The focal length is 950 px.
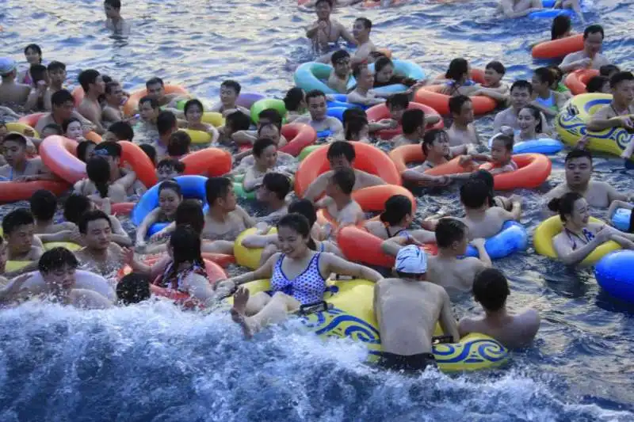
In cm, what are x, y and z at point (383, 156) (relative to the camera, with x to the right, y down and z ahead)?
(70, -57, 998)

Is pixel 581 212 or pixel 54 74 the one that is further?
pixel 54 74

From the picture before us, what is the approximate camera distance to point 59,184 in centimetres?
1029

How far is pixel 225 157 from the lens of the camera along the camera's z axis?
34.6 ft

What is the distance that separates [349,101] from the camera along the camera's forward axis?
1276 centimetres

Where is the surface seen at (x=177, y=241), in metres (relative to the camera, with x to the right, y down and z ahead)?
(-1.11, 0.24, 7.57)

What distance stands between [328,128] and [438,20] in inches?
255

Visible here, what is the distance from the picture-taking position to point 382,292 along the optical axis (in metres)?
6.87

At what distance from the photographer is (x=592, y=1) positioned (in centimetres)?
1689

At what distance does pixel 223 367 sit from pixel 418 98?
6417 mm

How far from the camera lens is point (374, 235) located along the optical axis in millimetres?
8398

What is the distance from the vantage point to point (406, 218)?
8438 millimetres

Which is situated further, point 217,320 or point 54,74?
point 54,74

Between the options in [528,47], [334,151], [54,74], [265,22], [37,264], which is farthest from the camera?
[265,22]

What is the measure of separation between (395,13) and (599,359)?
1205cm

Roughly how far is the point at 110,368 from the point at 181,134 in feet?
14.0

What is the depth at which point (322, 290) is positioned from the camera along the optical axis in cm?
745

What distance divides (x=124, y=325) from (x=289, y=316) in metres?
1.30

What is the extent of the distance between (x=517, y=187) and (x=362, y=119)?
201 cm

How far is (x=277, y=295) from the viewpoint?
23.7ft

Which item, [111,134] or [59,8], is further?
[59,8]

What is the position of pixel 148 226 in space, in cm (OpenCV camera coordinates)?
(-161, 14, 909)

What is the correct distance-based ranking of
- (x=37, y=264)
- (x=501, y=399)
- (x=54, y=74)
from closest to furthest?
1. (x=501, y=399)
2. (x=37, y=264)
3. (x=54, y=74)
